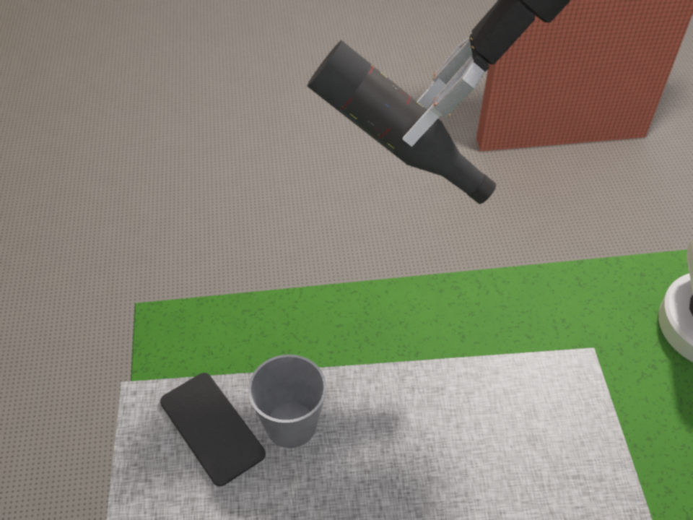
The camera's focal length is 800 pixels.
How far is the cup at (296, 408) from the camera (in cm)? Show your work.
True span ~ 10.2 cm
Opposite edges: (272, 358), (311, 437)
Span in pixels = sqrt((311 - 272)**2 + (437 - 358)**2) = 88 px
Depth = focal length * true span / span in pixels = 800 * 10.2 / 88 = 92.7 cm
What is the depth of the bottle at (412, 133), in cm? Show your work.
True span ~ 23.4 cm
Opposite edges: (322, 62), (490, 196)
Span in pixels = sqrt((490 - 322)**2 + (196 - 62)**2) = 215 px
Depth = focal length * true span / span in pixels = 800 * 23.4 / 215 = 87.1 cm
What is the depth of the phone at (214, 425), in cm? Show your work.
True span ~ 6.7 cm
Opposite edges: (188, 444), (236, 411)
Span in pixels = sqrt((236 - 188)**2 + (444 - 411)**2) = 58 px
Depth = focal length * true span / span in pixels = 800 * 6.7 / 58 = 92.4 cm
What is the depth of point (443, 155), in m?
0.86
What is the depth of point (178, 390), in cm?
98.0
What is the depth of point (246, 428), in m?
0.95
